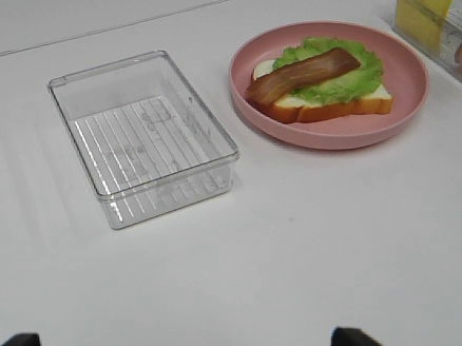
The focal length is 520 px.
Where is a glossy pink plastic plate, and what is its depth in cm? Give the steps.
Pixel: (404, 78)
Edge pixels: (230, 85), (427, 85)
Span in the image = 427 - 230 = 197 px
Real span ≈ 20.4 cm
Depth = focal length · real span / span in the image = 520 · 20.4 / 197 = 53.8 cm
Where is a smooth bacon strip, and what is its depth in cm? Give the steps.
Pixel: (337, 62)
Edge pixels: (246, 98), (351, 54)
Span in the image = √((351 - 246)² + (98 - 54)²) = 114 px
Real span ≈ 12.5 cm
Depth = focal length · real span / span in the image = 520 · 12.5 / 114 = 57.0 cm
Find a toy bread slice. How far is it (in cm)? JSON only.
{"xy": [289, 110], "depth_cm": 54.2}
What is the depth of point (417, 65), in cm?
56.2
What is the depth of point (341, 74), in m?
0.558
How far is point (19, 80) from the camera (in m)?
0.629
